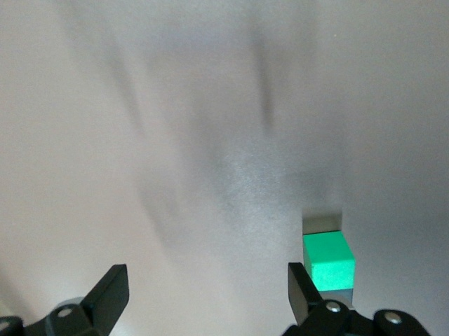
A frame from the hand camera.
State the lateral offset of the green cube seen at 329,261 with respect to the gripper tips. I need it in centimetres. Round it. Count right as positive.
9
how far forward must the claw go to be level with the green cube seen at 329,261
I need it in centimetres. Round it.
4
